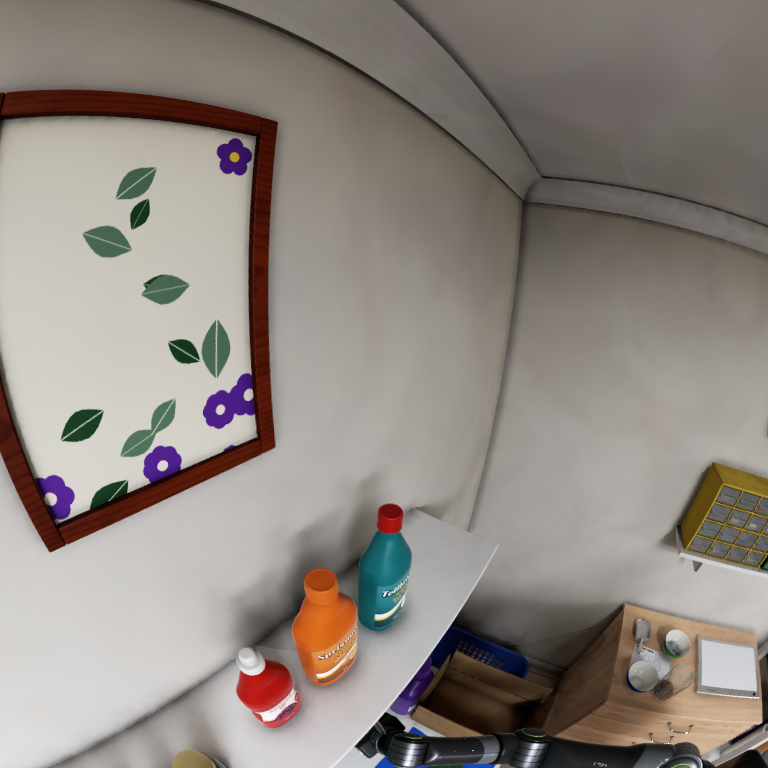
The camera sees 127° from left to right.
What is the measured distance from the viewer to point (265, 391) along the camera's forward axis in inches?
14.08

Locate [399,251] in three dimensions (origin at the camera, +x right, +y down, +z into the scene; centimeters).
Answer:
(2.5, -21.1, 52.4)

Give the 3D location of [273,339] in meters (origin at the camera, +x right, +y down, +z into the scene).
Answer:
(-0.122, -0.049, 0.369)

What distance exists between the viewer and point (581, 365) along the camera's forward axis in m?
1.095

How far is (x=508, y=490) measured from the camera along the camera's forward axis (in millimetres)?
1385

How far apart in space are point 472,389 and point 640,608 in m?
1.403

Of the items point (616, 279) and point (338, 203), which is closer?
point (338, 203)

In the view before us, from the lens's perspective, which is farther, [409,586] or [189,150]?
[409,586]

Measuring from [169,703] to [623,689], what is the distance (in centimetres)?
147.5

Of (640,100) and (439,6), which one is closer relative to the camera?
(439,6)

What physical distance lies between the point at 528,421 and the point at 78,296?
1358 millimetres

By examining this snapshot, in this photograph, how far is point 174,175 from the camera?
0.703 ft

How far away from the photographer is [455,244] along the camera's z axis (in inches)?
26.90

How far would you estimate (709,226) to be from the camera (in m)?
0.680

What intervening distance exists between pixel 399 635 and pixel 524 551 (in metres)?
1.155

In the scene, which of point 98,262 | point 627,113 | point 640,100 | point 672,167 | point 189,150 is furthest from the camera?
point 672,167

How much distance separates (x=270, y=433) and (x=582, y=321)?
1098 mm

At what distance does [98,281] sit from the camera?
0.192 meters

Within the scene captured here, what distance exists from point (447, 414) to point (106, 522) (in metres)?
0.775

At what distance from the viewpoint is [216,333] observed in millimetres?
299

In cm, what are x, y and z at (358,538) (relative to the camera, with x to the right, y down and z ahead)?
(-5.1, 31.1, 65.1)

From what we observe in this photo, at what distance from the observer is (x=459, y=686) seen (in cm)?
83.6

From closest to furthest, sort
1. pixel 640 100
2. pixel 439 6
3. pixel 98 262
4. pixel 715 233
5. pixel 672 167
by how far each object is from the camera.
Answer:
pixel 98 262, pixel 439 6, pixel 640 100, pixel 672 167, pixel 715 233
